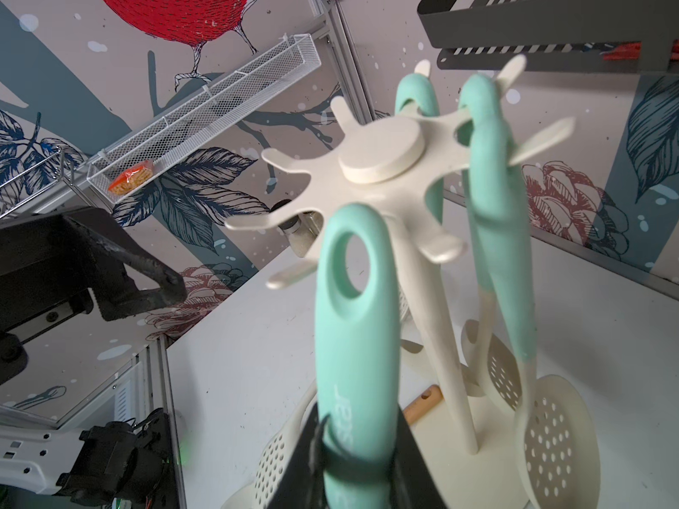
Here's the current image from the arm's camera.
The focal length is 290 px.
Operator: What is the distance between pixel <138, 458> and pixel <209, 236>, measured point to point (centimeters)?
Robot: 42.1 cm
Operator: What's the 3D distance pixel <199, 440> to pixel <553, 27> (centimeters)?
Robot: 69.8 cm
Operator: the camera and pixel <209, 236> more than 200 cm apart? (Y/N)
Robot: N
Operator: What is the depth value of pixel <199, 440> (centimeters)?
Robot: 52.6 cm
